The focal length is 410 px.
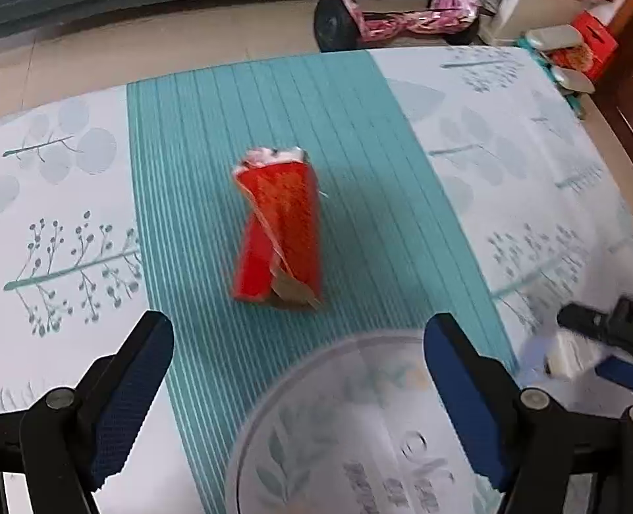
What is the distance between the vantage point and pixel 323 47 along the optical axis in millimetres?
1268

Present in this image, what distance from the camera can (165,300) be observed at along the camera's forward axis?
243 mm

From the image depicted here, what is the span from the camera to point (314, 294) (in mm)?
218

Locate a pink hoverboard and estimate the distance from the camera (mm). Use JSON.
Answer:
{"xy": [396, 18], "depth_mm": 1235}

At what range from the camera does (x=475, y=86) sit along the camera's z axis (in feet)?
1.217

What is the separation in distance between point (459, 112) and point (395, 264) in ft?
0.577

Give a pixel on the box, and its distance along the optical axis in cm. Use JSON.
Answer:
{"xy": [567, 353], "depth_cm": 23.8}

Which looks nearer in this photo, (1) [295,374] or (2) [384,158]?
(1) [295,374]

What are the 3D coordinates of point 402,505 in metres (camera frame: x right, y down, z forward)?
(0.055, 0.159, 0.218)

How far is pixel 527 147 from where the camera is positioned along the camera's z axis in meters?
0.352

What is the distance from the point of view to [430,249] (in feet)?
0.950

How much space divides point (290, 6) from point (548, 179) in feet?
4.541

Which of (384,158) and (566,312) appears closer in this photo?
(566,312)

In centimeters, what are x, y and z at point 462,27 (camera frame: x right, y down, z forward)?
(58.2, -87.2, 132.7)

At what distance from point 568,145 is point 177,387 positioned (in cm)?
43.0

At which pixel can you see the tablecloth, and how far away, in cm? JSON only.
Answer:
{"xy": [47, 200], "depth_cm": 24.9}

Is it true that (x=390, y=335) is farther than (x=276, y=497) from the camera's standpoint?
Yes

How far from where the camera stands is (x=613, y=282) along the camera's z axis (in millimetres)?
312

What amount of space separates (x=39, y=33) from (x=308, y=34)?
3.464ft

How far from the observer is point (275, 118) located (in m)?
0.310

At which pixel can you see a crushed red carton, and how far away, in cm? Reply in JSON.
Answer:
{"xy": [278, 232], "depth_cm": 21.9}
